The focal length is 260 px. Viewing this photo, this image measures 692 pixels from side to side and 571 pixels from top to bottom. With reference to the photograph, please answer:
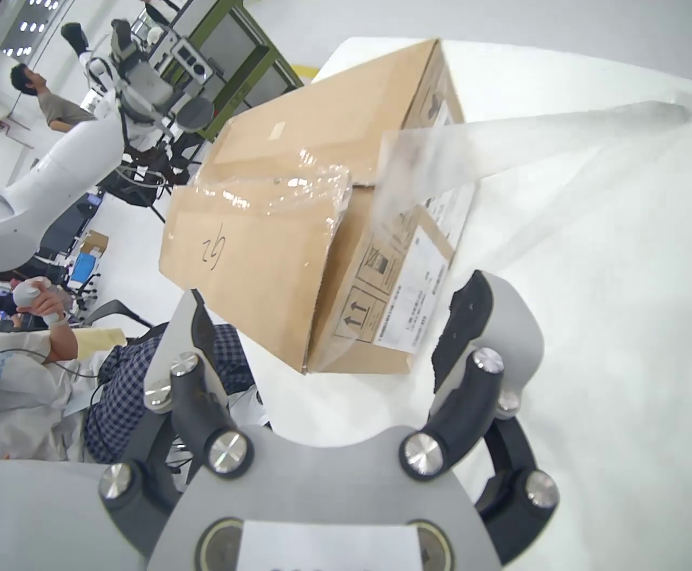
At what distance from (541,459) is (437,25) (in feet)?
6.279

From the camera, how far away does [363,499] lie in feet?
0.161

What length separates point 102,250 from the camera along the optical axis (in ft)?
12.186

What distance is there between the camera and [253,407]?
28.46 inches

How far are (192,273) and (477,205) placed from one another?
307mm

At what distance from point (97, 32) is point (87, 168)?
587.7cm

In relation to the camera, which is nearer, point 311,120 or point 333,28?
point 311,120

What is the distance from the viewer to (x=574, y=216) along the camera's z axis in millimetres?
218

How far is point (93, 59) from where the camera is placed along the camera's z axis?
2.044 meters

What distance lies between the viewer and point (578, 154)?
231 millimetres

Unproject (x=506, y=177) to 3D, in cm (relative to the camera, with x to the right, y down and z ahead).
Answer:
(18.6, -10.4, 26.6)

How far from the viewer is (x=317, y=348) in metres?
0.155

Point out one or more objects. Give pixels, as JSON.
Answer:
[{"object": "box", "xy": [325, 253]}]

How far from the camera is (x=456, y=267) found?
10.52 inches

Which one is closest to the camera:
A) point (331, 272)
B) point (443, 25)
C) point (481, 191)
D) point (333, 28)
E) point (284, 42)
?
point (331, 272)

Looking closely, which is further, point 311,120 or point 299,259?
point 311,120

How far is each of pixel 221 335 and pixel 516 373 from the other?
0.767 m

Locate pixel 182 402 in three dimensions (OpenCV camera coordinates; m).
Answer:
(-0.042, 0.035, 0.069)
